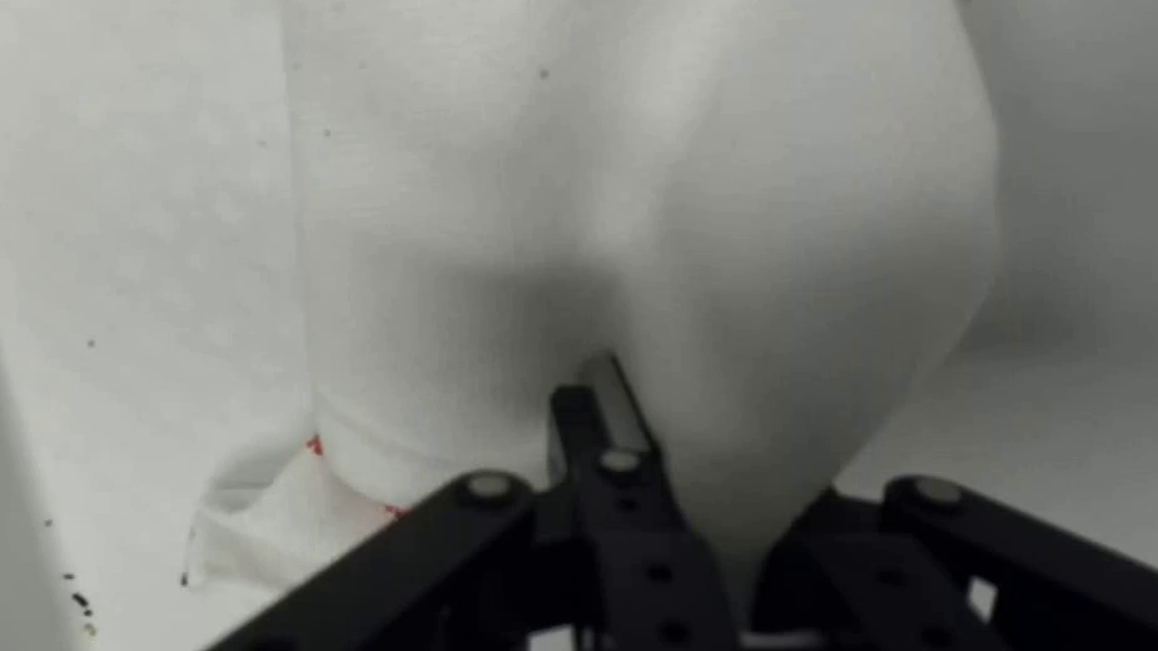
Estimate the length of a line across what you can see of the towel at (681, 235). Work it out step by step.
Actual size ~ 12.0 cm
Opposite edges: (302, 235), (998, 235)
Size in pixels = 998 - 302 = 696 px
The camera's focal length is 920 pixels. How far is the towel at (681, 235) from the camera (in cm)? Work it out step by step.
Distance from the camera = focal length * actual size / size in pixels = 920 * 12.0 / 696 = 15.9 cm
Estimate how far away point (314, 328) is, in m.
0.190
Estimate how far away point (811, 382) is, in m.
0.131
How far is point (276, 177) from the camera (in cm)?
19.2
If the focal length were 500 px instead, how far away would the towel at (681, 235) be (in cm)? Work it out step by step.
Distance from the camera = focal length * actual size / size in pixels = 500 * 12.0 / 696 = 8.6 cm
